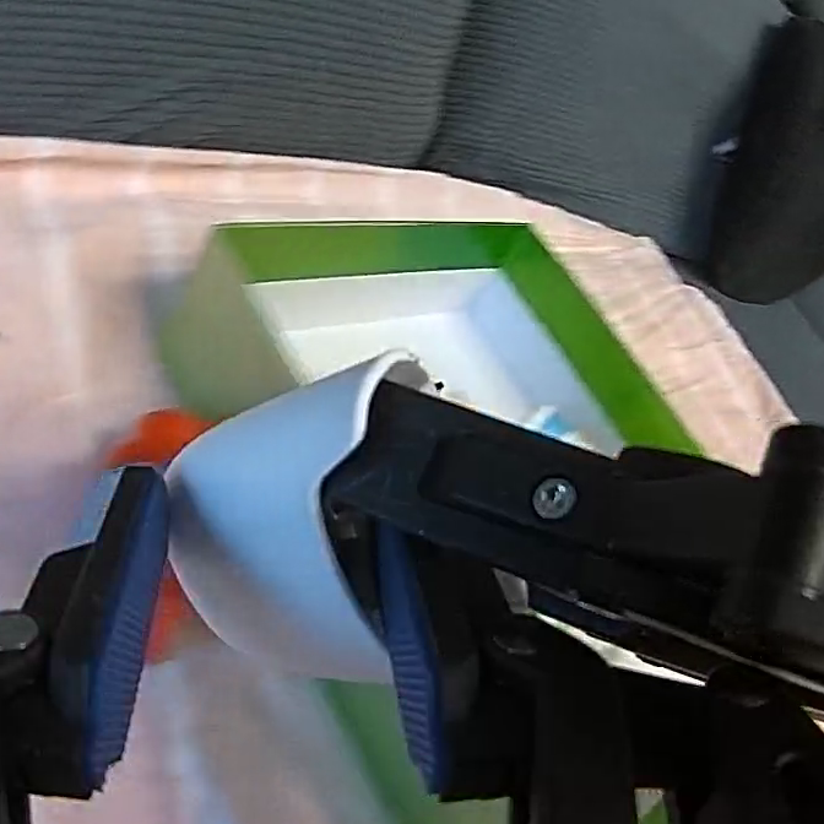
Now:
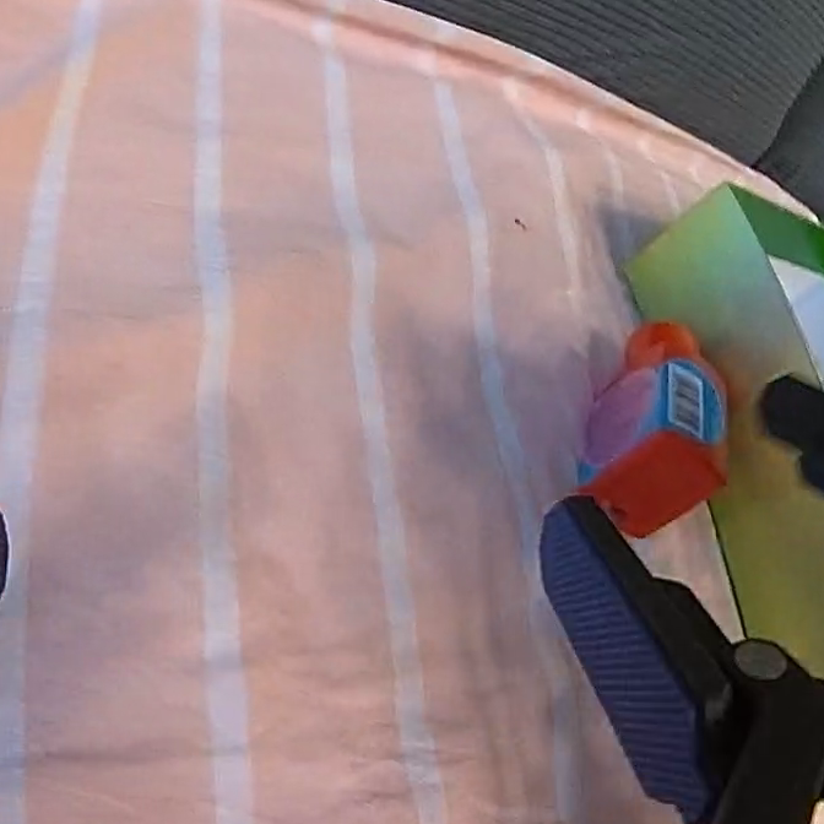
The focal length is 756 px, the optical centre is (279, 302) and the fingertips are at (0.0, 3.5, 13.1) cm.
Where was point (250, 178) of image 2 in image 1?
out of view
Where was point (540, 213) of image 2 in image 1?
[26, 319]
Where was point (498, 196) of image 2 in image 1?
out of view
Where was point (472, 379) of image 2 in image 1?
out of view
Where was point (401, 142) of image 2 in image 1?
out of view
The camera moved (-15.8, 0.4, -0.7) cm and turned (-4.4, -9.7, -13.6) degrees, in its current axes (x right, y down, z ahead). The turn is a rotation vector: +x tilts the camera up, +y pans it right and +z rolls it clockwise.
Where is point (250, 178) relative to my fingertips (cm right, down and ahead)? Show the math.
Same point in image 1: out of view, so can't triangulate
Estimated depth ≈ 26.6 cm
Right of the camera = (x - centre x) · depth / focal length = (250 - 279) · 26.6 / 756 = -1.0 cm
Down from the camera = (y - centre y) · depth / focal length = (178 - 302) · 26.6 / 756 = -4.4 cm
Offset = (right, down, depth) - fingertips = (-1.0, -4.4, 26.6) - (0.0, 3.5, 13.1) = (-1.0, -7.9, 13.5) cm
Between the fingers? no
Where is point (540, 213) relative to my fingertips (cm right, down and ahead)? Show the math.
Same point in image 1: (26, 319)
Lens distortion: small
With the camera's turn undone = (26, 319) rotated by (4.4, 9.7, 13.6) degrees = (170, 219)
Parallax in x = 170 - 540 = -370 px
Pixels from centre = 170 - 279 = -109 px
Depth = (focal length · move right - pixels from centre · move ahead) / parallax = (756 · (-15.8) - (-109) · (-0.7)) / (-370) = (-11944.8 - 76.3) / (-370) = -12021.1 / (-370) = 32.5 cm
Right of the camera ≈ 11.7 cm
Down from the camera ≈ -4.0 cm
Offset = (right, down, depth) - fingertips = (11.7, -4.0, 32.5) - (0.0, 3.5, 13.1) = (11.7, -7.5, 19.4) cm
Between the fingers? no
